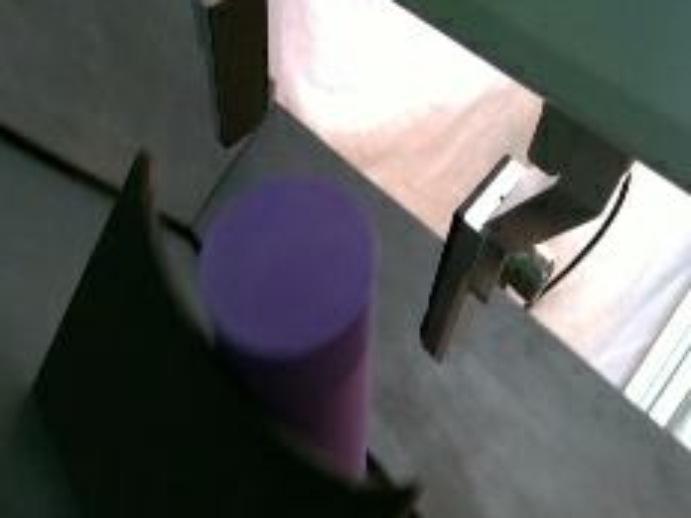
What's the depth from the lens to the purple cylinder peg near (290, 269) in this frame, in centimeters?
about 12.7 centimeters
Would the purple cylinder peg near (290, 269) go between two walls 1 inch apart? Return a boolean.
false
